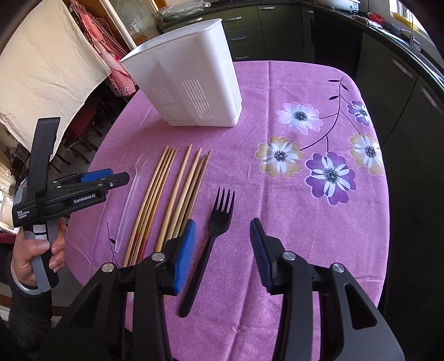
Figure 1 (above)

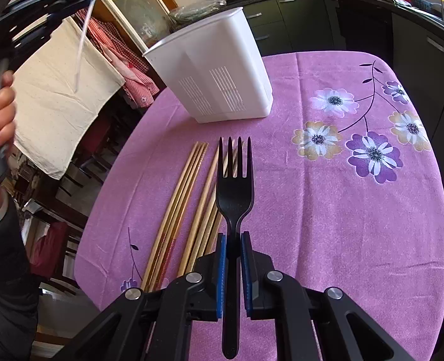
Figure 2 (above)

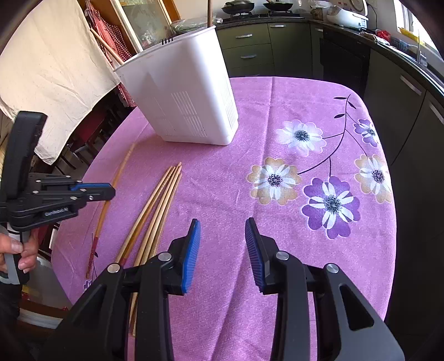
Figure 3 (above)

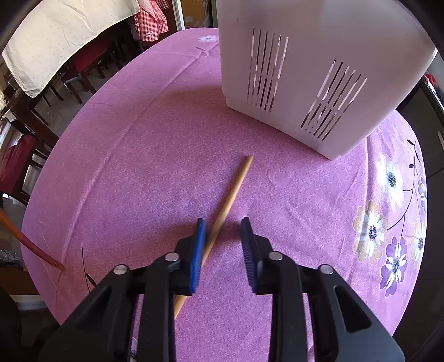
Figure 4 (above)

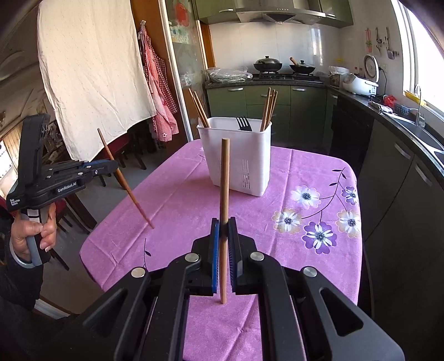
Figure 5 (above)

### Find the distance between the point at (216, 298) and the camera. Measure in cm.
Approximately 22.1 centimeters.

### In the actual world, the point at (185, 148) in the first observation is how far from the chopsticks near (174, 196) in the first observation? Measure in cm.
My estimate is 8.1 centimeters.

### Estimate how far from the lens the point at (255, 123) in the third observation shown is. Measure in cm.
Approximately 25.1 centimeters.

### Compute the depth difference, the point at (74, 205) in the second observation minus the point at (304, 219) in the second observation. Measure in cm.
Roughly 194.7 centimeters.

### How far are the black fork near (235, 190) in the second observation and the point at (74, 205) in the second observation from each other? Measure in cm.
About 287.8 centimeters apart.

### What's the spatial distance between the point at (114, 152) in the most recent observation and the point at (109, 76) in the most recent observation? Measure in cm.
~93.6 centimeters

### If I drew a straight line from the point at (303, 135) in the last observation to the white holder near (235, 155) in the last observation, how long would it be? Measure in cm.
That's roughly 171.6 centimeters.

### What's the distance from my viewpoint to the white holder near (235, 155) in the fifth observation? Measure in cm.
Its depth is about 32.9 centimeters.

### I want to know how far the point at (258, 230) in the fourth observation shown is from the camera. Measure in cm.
Looks like 12.6 centimeters.

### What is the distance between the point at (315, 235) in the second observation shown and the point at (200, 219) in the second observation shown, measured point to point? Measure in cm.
Just about 12.8 centimeters.

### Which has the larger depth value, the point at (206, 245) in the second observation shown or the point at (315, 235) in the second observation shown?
My answer is the point at (206, 245) in the second observation shown.

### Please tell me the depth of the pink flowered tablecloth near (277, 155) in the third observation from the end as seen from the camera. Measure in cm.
Depth: 20.7 centimeters.

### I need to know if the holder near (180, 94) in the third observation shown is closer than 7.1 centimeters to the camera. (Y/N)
N

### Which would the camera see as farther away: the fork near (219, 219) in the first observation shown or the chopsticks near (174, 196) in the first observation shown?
The chopsticks is the more distant one.

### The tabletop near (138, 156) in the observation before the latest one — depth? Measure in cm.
15.3 centimeters.

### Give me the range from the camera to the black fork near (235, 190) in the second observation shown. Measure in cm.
13.8 centimeters.

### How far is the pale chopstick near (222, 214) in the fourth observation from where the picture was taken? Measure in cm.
The depth is 13.0 centimeters.

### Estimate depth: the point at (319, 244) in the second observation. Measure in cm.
Roughly 15.3 centimeters from the viewpoint.

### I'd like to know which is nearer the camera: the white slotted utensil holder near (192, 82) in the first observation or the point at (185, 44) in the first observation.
The point at (185, 44) in the first observation, by the look of it.

